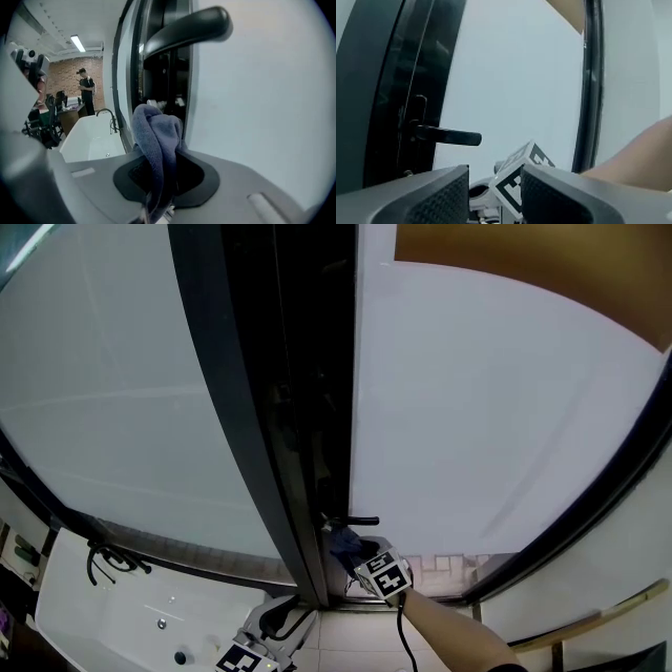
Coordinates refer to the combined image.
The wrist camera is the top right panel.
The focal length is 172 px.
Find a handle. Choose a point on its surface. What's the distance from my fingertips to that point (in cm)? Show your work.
Where the fingertips would meet: at (503, 167), depth: about 11.0 cm
Handle: at (444, 137), depth: about 26.9 cm
Ahead = object depth - fingertip depth = 26.9 - 11.0 = 15.9 cm
Right of the fingertips: about -8.4 cm
Down from the fingertips: about 2.7 cm
Straight-line distance = sqrt(ahead^2 + right^2 + down^2) = sqrt(15.9^2 + (-8.4)^2 + 2.7^2) = 18.2 cm
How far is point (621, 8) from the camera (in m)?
0.80
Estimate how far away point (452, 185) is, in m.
0.08
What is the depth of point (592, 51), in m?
0.83
